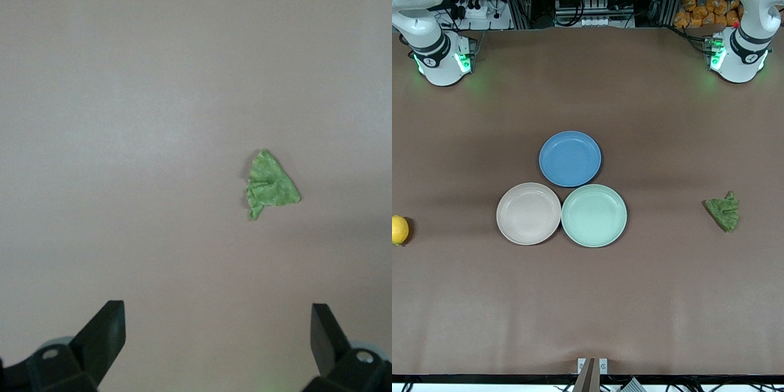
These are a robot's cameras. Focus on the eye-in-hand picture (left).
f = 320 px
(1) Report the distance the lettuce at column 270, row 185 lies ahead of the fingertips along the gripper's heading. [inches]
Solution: 16.8in
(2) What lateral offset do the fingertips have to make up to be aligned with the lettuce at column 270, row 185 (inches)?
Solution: 2.7in right
